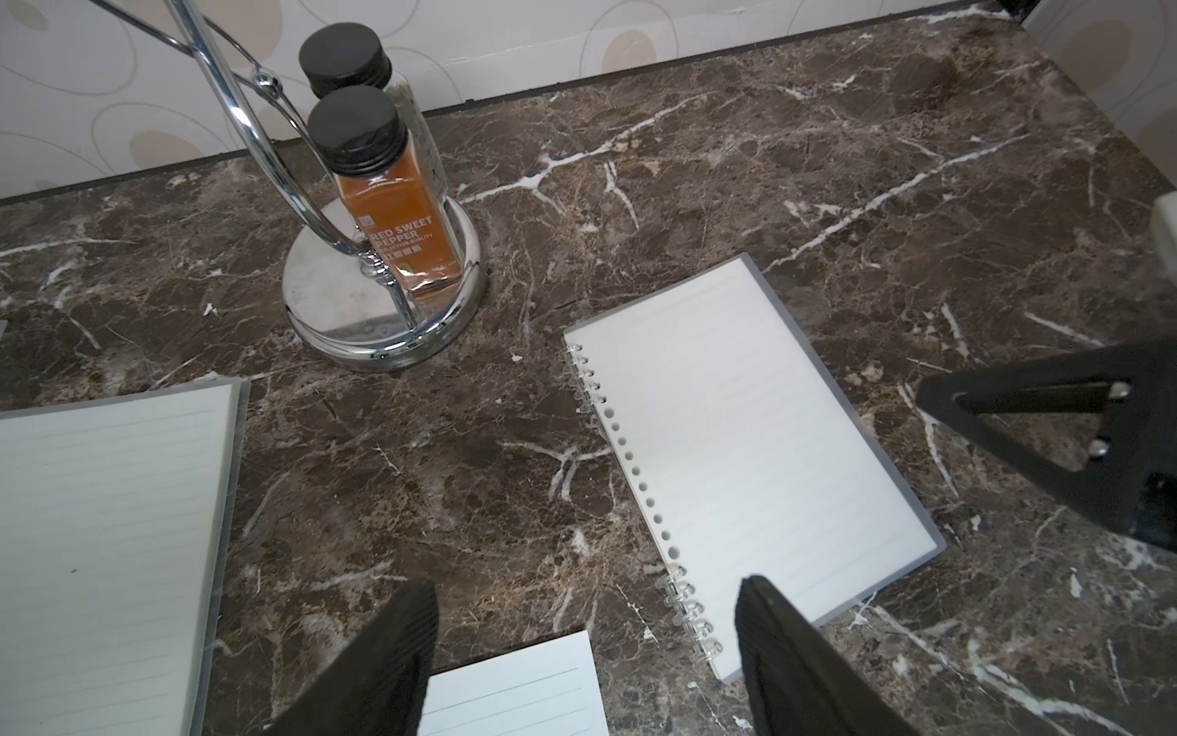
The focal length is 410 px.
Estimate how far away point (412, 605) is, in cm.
8.4
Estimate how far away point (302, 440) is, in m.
0.27
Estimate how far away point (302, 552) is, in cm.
24.8
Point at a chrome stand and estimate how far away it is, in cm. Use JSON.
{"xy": [357, 318], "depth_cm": 27.9}
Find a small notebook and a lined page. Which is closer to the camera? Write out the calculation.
Small notebook: at (770, 489), depth: about 25.4 cm
Lined page: at (533, 691), depth: about 22.0 cm
Depths: 22.0 < 25.4
Closer to the camera: lined page
